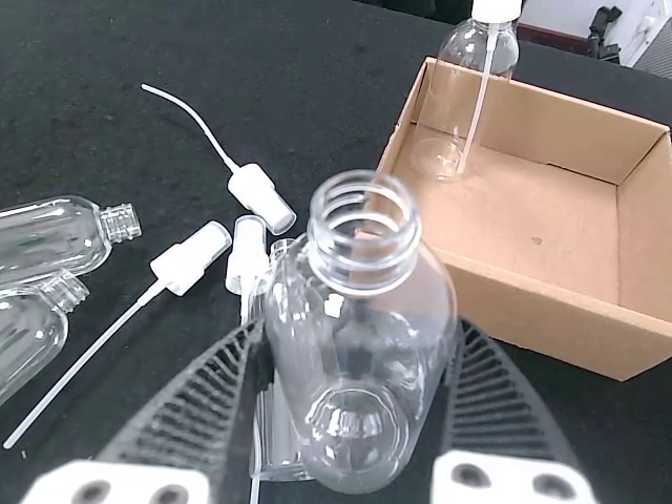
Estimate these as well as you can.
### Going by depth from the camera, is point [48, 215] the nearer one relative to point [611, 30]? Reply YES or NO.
YES

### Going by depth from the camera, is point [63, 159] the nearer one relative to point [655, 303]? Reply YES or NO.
NO

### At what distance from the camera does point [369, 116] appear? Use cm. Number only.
34.9

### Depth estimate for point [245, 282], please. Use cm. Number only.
25.3

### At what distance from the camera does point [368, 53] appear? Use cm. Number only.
38.9

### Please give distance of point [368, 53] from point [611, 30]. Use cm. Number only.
127.7

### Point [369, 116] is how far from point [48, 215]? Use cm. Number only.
21.7

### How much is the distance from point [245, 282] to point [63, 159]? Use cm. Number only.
15.9

